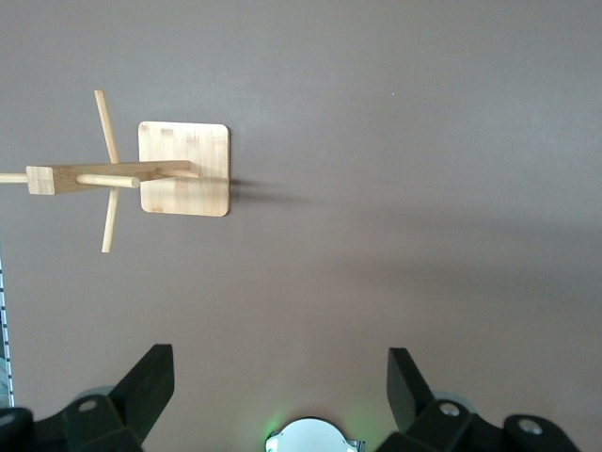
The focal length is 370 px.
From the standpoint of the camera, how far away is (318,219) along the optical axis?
65.1 cm

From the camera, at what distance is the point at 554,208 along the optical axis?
2.032ft

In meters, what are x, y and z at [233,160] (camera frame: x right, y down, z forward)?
(-0.123, -0.122, 0.640)

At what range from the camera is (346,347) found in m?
0.698

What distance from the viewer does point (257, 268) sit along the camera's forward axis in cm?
67.8

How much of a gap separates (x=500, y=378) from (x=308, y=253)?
439mm

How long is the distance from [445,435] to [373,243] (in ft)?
1.863

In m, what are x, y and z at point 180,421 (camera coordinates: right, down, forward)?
(-0.260, 0.401, 0.759)

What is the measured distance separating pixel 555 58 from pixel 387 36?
0.878ft

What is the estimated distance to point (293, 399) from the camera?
729mm

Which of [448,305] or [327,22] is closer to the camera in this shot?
[327,22]

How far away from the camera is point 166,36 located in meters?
0.606

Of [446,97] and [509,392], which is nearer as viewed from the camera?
[446,97]

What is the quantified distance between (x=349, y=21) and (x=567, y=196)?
1.535 feet

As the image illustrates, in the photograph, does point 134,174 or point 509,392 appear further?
point 509,392

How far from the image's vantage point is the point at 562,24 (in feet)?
1.844

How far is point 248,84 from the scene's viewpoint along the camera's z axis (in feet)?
2.010

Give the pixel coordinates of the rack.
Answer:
(142, 175)
